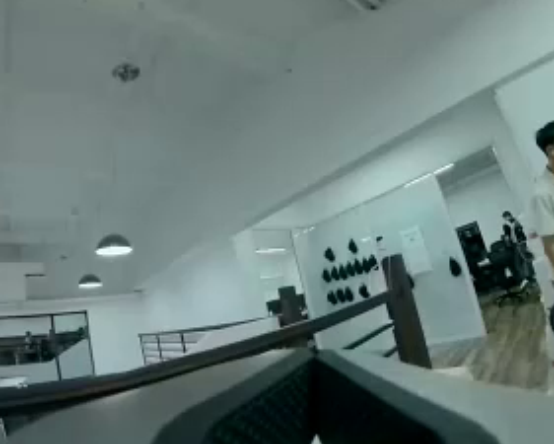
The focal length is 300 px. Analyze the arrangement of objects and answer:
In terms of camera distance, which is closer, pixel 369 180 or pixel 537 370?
pixel 537 370

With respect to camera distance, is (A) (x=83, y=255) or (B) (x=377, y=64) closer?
(B) (x=377, y=64)

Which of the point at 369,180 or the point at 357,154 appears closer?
the point at 357,154

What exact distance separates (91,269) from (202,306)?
9.217 ft

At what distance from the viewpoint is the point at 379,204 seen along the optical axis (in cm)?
430.7

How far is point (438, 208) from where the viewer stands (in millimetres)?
3691

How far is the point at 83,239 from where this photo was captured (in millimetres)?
5080

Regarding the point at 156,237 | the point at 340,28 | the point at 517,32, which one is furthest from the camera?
the point at 156,237

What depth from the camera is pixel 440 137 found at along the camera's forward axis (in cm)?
359.8

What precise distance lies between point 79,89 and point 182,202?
7.131 feet

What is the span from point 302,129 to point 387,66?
40.15 inches

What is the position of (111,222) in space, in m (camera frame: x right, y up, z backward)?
(-2.873, -0.024, -4.893)

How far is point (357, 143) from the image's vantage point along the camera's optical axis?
2.41 metres

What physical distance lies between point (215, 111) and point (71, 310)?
5227 mm

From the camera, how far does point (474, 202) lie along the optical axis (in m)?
4.46

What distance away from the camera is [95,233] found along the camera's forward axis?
5039 mm

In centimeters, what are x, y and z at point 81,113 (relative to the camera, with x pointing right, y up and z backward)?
(-211.4, 112.4, -281.5)

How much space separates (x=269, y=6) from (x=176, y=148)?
7.264ft

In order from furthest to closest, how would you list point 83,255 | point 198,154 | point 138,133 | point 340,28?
1. point 83,255
2. point 198,154
3. point 138,133
4. point 340,28

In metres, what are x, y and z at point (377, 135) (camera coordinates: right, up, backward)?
(0.817, 0.711, -2.271)

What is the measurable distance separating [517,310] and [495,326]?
64.0cm

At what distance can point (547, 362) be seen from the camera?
1797 mm

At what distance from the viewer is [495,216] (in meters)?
4.20
